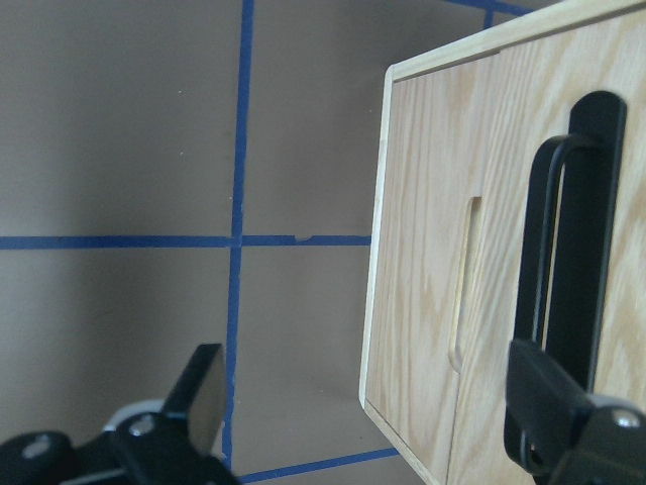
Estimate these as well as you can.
Say whether the arm needs to shift left or right to align with the handle at pixel <569, 274>. right
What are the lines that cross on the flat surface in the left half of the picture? Strips of blue tape.
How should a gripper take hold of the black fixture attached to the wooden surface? The jaws should close securely around its raised bar before any force is applied.
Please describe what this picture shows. The picture shows a light wooden box-like structure with a black handle and a recessed groove, beside a grey surface marked with crossing strips of blue tape, with parts of a dark gripper visible along the lower edge.
